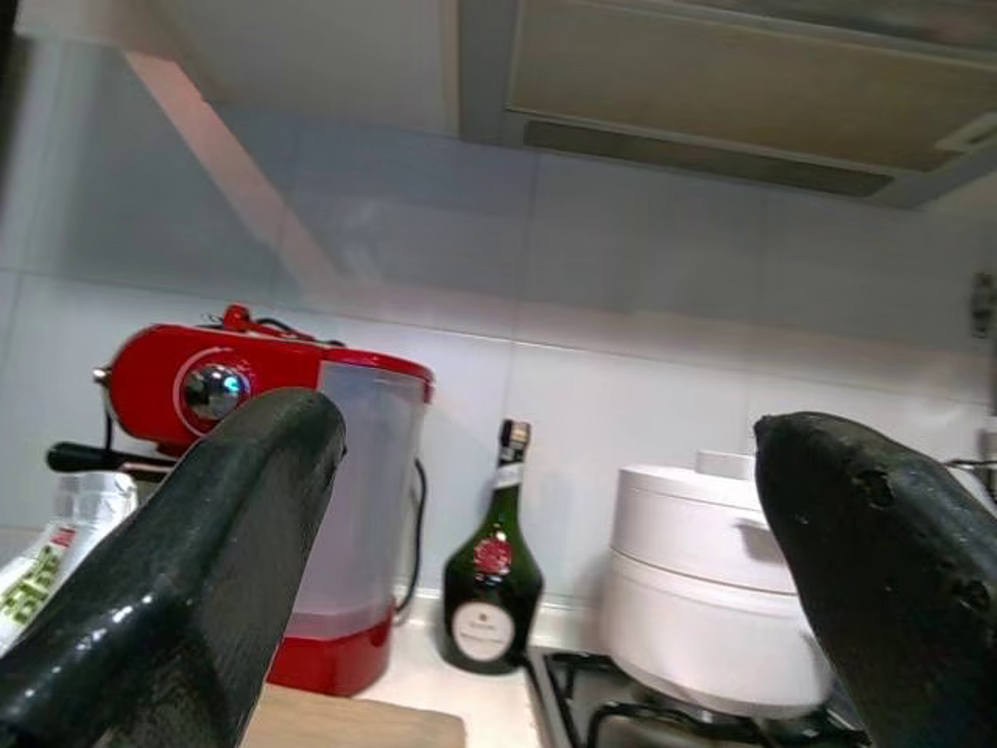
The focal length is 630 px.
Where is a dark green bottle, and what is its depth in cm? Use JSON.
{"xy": [485, 583], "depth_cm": 57.1}
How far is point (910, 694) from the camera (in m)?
0.065
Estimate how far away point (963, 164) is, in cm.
65.5
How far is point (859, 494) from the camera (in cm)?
7.4
